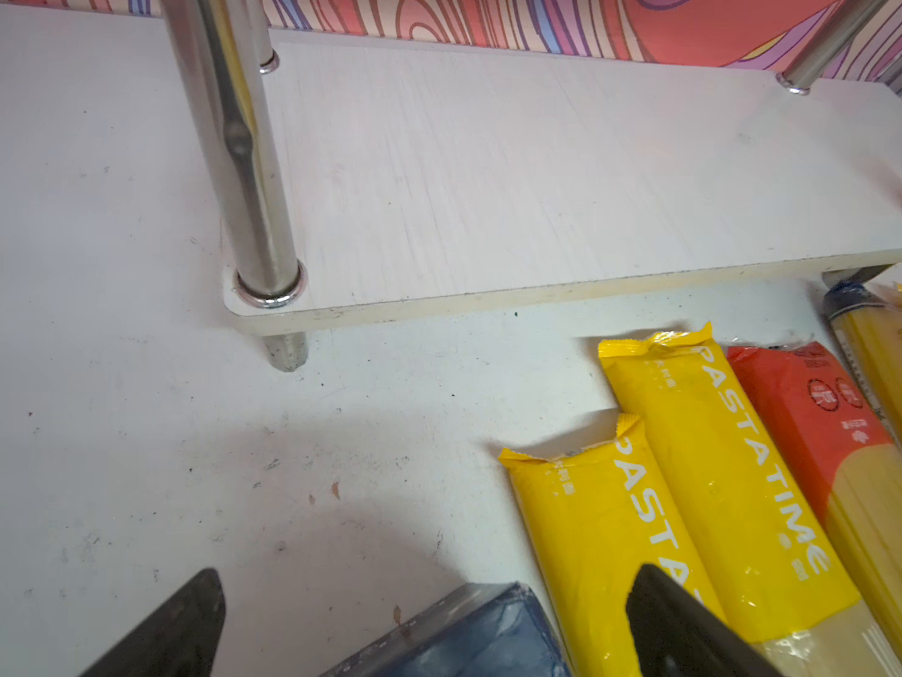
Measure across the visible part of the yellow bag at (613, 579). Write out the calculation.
Physical span: about 7.6 cm
Edge pixels: (552, 601), (695, 551)
Span in pixels = sqrt((695 - 552)^2 + (601 - 551)^2) = 151 px
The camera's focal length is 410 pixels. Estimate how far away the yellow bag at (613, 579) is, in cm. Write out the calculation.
Depth = focal length * physical span / span in pixels = 410 * 7.6 / 151 = 20.6 cm
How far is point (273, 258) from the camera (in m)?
0.166
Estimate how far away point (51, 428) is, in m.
0.205
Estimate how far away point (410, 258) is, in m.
0.206
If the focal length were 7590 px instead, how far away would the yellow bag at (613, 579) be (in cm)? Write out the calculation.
Depth = focal length * physical span / span in pixels = 7590 * 7.6 / 151 = 382.0 cm
